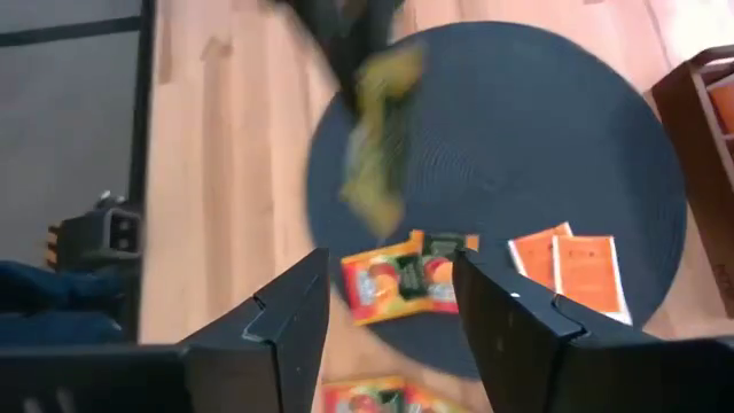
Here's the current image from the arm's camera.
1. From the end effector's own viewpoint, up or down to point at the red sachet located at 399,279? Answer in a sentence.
It has to go down to point at the red sachet located at 399,279.
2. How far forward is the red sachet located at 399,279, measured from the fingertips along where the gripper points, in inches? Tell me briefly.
Around 8.5 in to go.
